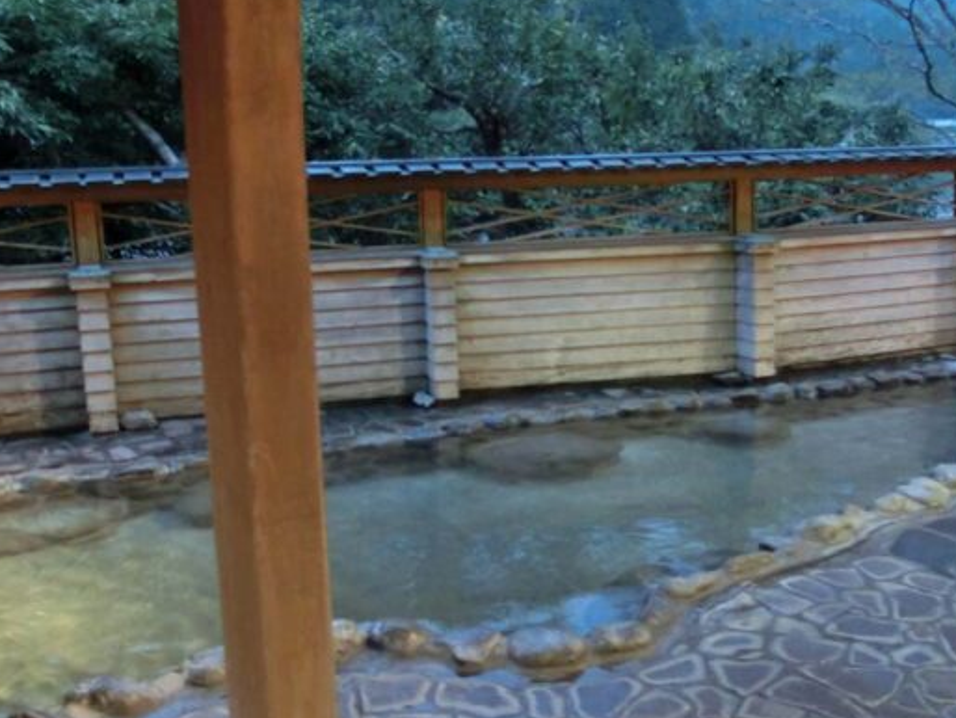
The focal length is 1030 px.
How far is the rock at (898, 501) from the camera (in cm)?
435.8
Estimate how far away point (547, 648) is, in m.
2.914
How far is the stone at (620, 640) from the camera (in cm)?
315.5
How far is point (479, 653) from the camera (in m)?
3.024
